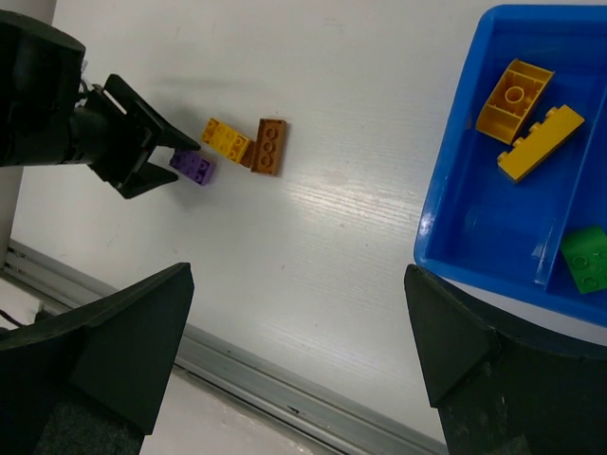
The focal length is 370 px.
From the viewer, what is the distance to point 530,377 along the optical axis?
63 millimetres

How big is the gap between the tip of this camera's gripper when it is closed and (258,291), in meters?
0.293

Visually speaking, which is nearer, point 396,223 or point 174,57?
point 396,223

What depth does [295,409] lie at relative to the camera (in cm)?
40.6

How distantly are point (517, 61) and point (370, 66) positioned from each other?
0.471 ft

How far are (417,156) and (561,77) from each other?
132 millimetres

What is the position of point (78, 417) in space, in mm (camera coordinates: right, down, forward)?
(-50, 41, 78)

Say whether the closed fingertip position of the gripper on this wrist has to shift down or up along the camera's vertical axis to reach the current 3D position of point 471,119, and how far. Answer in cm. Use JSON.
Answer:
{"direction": "up", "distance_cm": 10.0}

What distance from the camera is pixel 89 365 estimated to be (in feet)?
0.270

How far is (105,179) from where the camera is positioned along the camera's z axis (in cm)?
40.8

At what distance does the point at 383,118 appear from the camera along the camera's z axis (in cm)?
37.9

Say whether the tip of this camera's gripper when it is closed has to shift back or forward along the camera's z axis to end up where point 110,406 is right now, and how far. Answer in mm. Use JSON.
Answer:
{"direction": "back", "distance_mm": 58}

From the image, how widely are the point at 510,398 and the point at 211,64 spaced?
0.504m

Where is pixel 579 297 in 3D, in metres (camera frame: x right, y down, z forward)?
(0.206, 0.056, 0.283)

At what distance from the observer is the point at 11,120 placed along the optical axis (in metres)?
0.290

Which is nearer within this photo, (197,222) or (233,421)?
(233,421)

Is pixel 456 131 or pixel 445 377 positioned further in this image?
pixel 456 131

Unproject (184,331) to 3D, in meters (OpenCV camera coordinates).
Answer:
(-0.163, 0.137, 0.475)

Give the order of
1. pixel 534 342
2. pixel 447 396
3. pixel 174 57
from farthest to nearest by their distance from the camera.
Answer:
pixel 174 57 → pixel 447 396 → pixel 534 342

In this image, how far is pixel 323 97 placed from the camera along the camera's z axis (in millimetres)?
409

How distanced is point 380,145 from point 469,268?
16.0 cm

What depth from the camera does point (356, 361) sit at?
1.236 ft

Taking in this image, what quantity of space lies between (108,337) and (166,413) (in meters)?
0.460

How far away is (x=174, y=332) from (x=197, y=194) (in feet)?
1.207

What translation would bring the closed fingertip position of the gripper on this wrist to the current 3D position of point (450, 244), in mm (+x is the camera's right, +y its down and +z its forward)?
(134, -1, 192)

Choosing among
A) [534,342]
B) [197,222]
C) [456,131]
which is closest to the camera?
[534,342]

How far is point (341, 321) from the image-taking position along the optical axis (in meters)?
0.385
